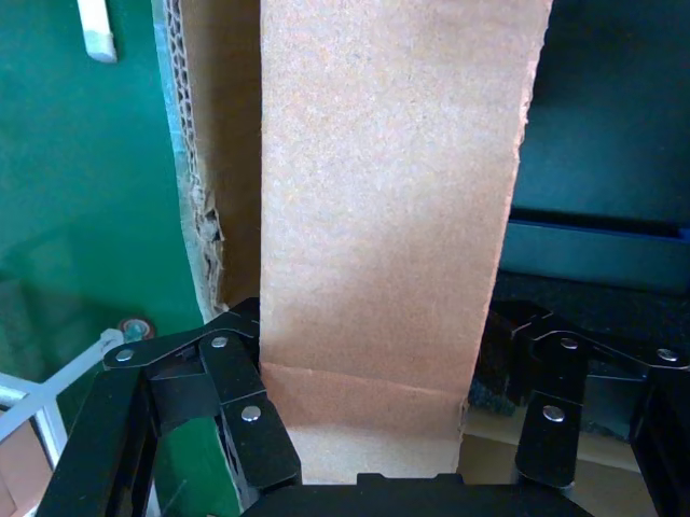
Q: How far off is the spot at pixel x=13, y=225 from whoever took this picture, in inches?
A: about 50.4 in
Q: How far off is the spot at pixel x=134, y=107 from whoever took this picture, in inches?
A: about 37.9 in
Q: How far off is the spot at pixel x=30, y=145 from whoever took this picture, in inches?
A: about 43.7 in
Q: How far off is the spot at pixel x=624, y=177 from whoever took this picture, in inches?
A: about 13.7 in
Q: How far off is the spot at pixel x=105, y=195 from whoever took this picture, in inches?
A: about 44.0 in
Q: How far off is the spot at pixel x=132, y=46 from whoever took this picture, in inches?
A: about 35.1 in
